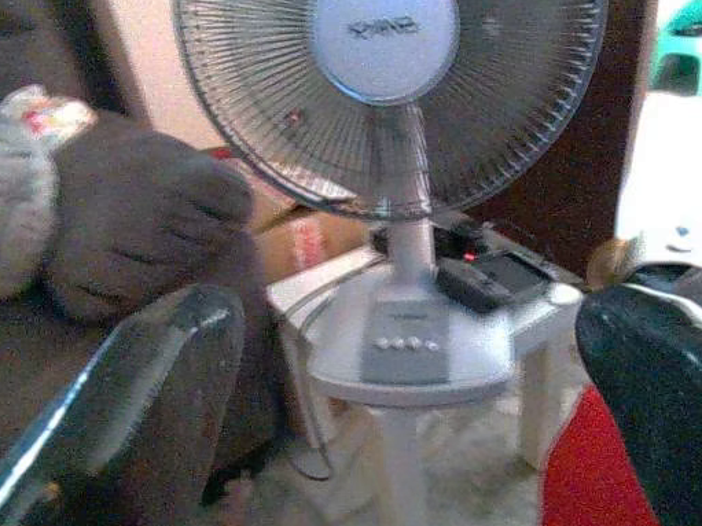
Prompt: How far away does the spot at (463,466) sit from the point where this was shot? Roughly is fine. Tell me briefly.
Response: The spot at (463,466) is at a depth of 940mm.

Prompt: camera to the table fan located at (392,121) longer than camera to the spot at (69,414)? Write 1 for yes and 0 for no.
Response: 1

Prompt: Compute the depth of the spot at (54,135) in camera coordinates. Roughly is fine. Tell me briefly.
Response: The depth of the spot at (54,135) is 931mm.

Prompt: Which is closer: the spot at (526,128), the spot at (280,496)? Use a full sentence.
Response: Of the two, the spot at (526,128) and the spot at (280,496), the one nearest the camera is the spot at (526,128).

Prompt: Identify the one closer to the camera: the spot at (364,328) or the spot at (448,92). Use a full sentence.
Response: Comparing the spot at (364,328) and the spot at (448,92), the smaller distance from the camera belongs to the spot at (448,92).

